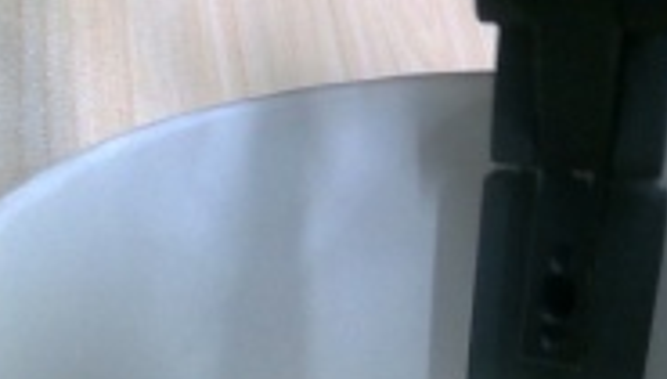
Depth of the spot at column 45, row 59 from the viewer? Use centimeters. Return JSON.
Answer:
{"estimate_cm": 18.7}
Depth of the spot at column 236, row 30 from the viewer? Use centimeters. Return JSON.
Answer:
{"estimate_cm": 24.2}
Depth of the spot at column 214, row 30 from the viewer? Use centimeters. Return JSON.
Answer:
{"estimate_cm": 23.4}
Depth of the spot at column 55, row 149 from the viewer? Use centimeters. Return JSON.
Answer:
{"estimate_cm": 17.8}
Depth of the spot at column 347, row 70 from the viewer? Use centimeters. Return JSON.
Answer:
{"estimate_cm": 27.4}
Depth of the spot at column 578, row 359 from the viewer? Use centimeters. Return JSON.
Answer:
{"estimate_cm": 8.5}
